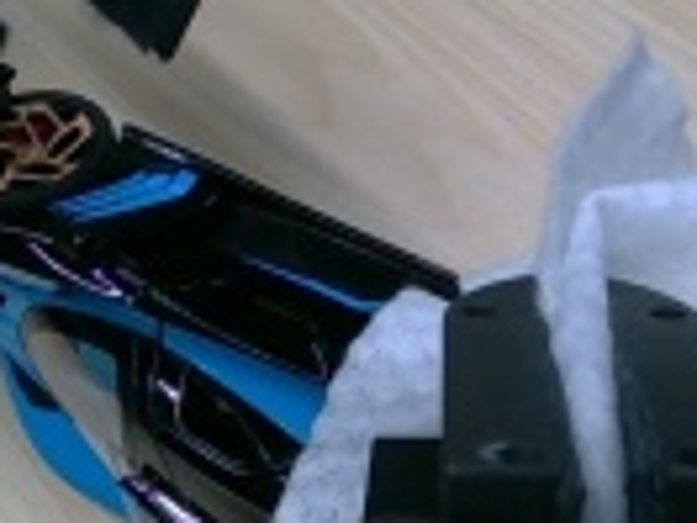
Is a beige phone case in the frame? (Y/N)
N

How far is the car near [176, 293] from me, looking through this camera? Answer in a sentence.
From the viewpoint of this photo, the car near [176, 293] is 0.133 m away.

Say which is more distant from the camera: the point at [155, 277] or the point at [472, 213]. Answer in a sentence.
Between the point at [155, 277] and the point at [472, 213], the one lying at greater depth is the point at [472, 213].

Does the point at [546, 441] fall at a range of less than 0.11 m from the camera? (Y/N)
Y

